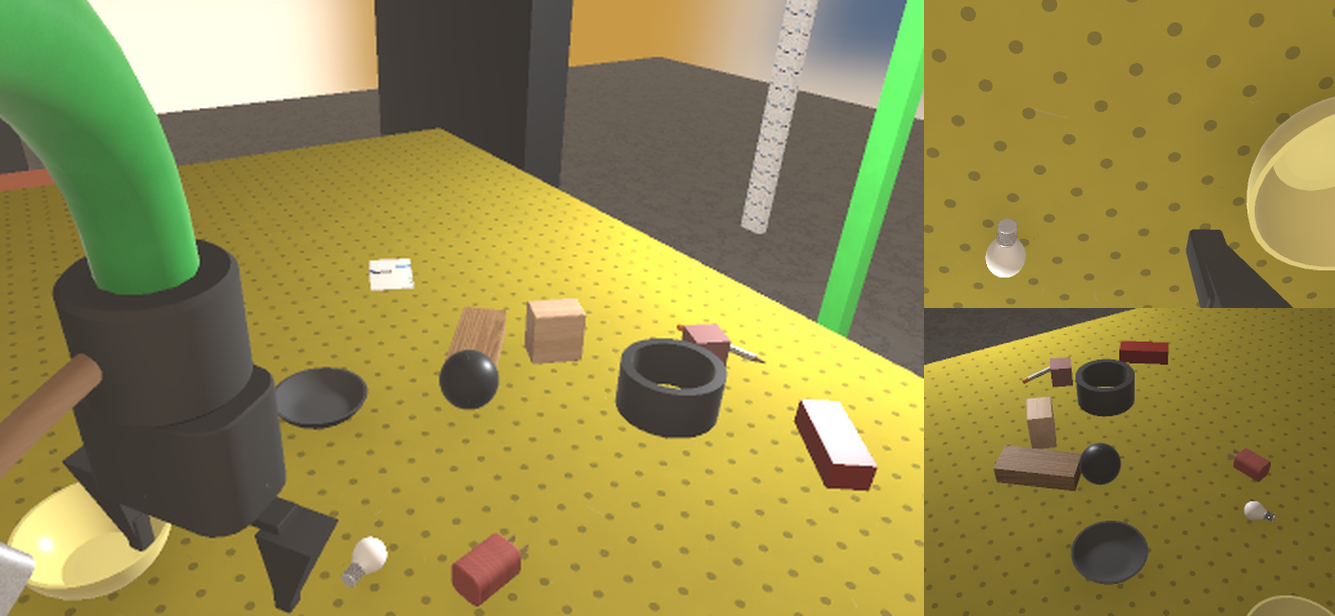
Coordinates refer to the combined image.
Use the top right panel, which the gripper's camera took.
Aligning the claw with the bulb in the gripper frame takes 3.1 centimeters left and 9.9 centimeters down.
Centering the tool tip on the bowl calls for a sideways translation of 15.4 centimeters right.
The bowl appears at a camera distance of 25.1 centimeters.
